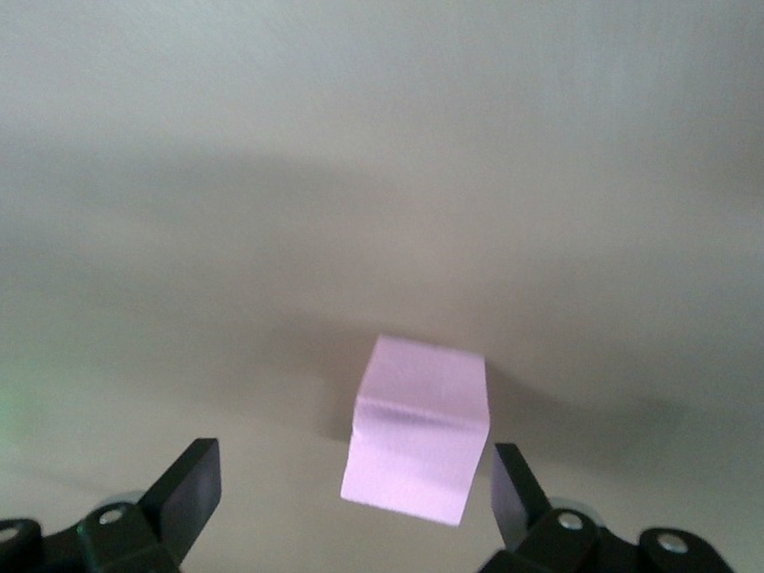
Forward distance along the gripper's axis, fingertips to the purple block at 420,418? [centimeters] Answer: About 3.8 cm
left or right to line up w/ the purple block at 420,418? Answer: Right
